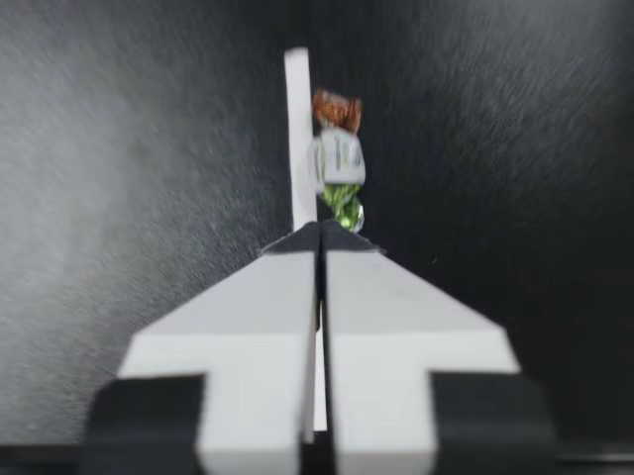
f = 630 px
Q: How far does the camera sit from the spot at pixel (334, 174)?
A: Depth: 9.0 in.
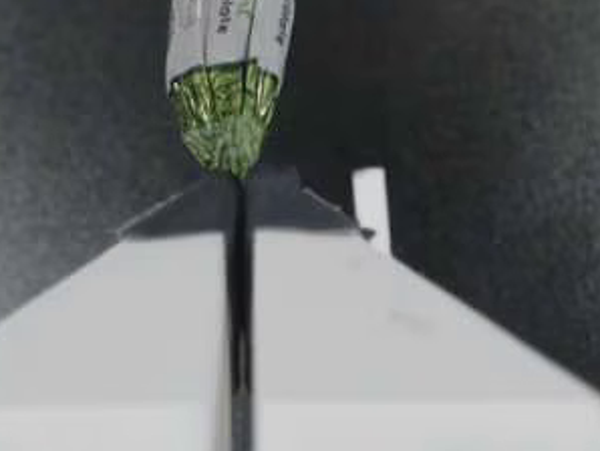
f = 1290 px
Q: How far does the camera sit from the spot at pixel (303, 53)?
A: Depth: 15.4 in.
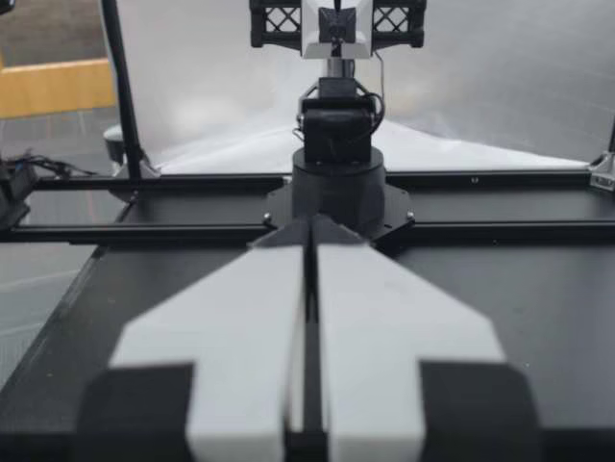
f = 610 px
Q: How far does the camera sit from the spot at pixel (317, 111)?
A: Depth: 26.7 in.
